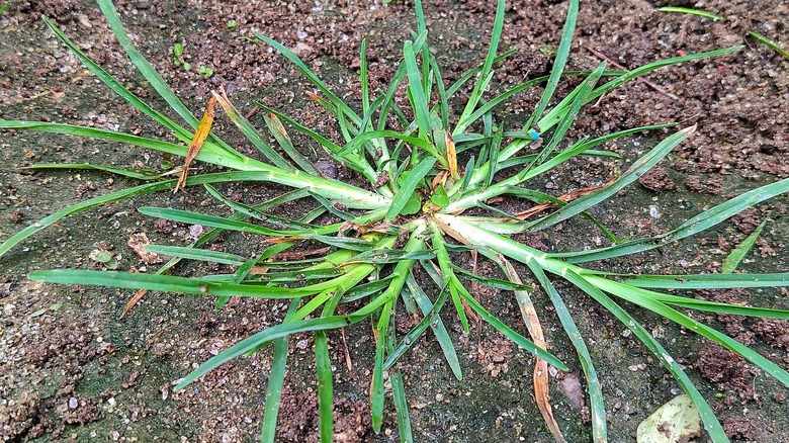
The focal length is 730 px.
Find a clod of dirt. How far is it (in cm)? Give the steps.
Position in the image: (727, 370)
Edge pixels: (699, 351), (756, 395)
Apparent span = √((756 − 699)² + (395 − 351)²) = 72 px
Physical span ≈ 2.6 cm
Depth = focal length × physical span ÷ apparent span = 730 × 2.6 ÷ 72 = 26.4 cm
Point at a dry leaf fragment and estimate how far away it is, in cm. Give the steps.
Position in the image: (197, 142)
Edge pixels: (176, 191), (215, 96)
Apparent span = √((215 − 176)² + (191 − 96)²) = 103 px
Physical span ≈ 4.0 cm
Depth = focal length × physical span ÷ apparent span = 730 × 4.0 ÷ 103 = 28.3 cm
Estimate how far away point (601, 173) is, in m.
0.309
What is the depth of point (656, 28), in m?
0.345
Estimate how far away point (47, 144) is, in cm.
29.1
